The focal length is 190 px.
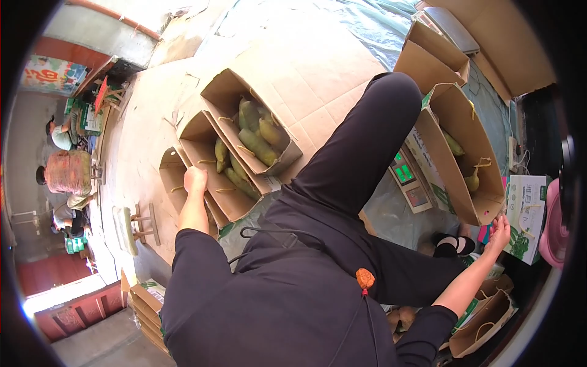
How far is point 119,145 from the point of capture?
1169 millimetres

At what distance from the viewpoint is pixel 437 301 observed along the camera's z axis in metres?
0.244

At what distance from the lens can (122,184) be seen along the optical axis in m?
1.143

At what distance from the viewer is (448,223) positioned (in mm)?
578

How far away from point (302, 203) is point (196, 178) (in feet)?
1.023

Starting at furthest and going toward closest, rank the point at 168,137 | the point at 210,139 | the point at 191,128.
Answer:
the point at 168,137 > the point at 210,139 > the point at 191,128

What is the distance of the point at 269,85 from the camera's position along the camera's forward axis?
30.21 inches

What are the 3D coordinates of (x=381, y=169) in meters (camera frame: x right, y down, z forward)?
(0.184, -0.026, 0.338)

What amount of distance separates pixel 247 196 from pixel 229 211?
18.9 centimetres

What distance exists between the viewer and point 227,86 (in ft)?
1.944

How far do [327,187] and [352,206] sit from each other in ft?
0.245

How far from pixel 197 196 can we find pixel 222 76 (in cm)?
41.1

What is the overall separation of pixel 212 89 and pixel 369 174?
55.6 cm

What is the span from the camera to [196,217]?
37.5 cm

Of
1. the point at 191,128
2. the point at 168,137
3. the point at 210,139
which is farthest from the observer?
the point at 168,137

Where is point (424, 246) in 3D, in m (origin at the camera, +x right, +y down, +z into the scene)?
(0.573, 0.268, 0.600)

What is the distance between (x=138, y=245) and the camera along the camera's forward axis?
108.5 cm

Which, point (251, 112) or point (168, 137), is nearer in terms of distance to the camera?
point (251, 112)

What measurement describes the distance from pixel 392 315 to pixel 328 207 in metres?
0.797

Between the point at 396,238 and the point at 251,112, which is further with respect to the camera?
the point at 396,238

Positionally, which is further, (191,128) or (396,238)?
(396,238)

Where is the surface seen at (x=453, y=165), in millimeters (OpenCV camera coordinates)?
(391, -41, 312)

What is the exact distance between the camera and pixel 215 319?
12.3 centimetres
